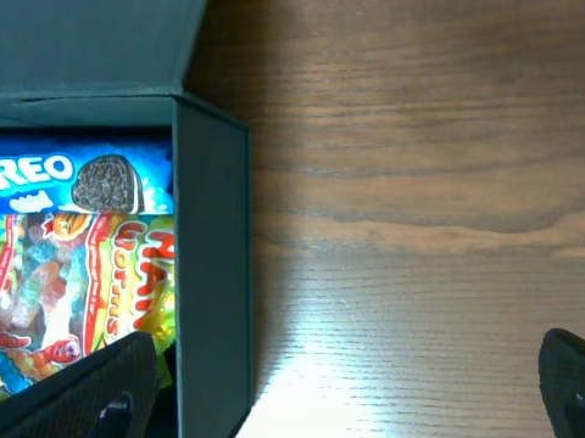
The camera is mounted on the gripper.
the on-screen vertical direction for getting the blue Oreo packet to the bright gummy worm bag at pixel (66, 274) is down
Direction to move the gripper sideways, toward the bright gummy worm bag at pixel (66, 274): left.
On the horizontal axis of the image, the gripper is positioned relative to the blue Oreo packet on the right.
